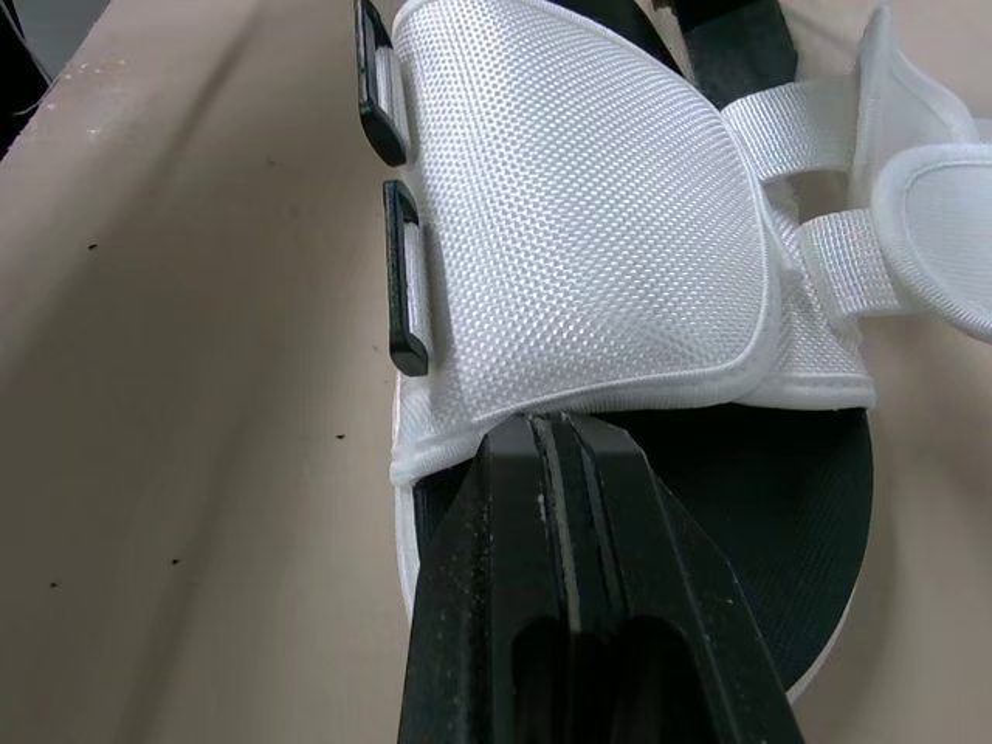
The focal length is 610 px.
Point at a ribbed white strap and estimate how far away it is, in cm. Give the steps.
Pixel: (794, 127)
Edge pixels: (740, 137), (855, 122)
Apparent span = √((855 − 740)² + (137 − 122)²) = 116 px
Physical span ≈ 2.5 cm
Distance = focal length × physical span ÷ apparent span = 610 × 2.5 ÷ 116 = 13.1 cm
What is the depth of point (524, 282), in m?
0.10
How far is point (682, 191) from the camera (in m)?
0.12
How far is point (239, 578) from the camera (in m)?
0.13
